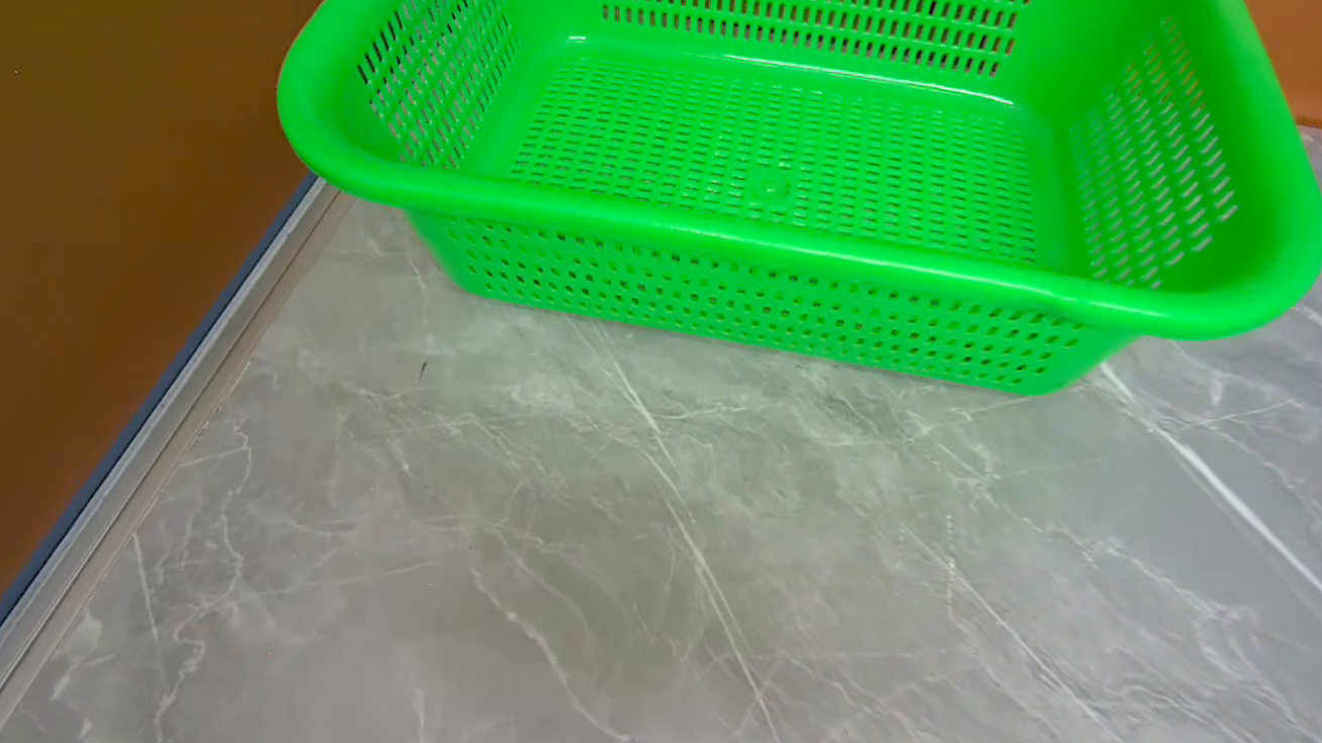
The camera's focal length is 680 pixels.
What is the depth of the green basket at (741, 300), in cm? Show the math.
True span ≈ 36.8 cm
Edges: (319, 10), (1317, 187)
Span in pixels = √((1317 - 319)² + (187 - 10)²) = 1014 px
Depth = focal length × true span / span in pixels = 680 × 36.8 / 1014 = 24.7 cm
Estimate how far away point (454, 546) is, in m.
0.266
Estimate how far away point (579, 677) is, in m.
0.243
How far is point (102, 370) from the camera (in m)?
0.287
